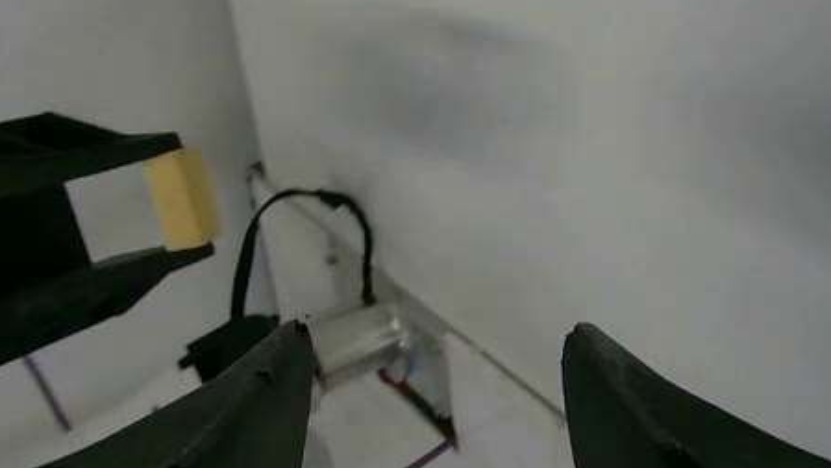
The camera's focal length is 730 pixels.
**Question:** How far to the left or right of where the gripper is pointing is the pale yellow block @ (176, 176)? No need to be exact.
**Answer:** 8 centimeters left

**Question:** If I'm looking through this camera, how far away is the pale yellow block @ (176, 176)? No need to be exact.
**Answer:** 23 centimeters

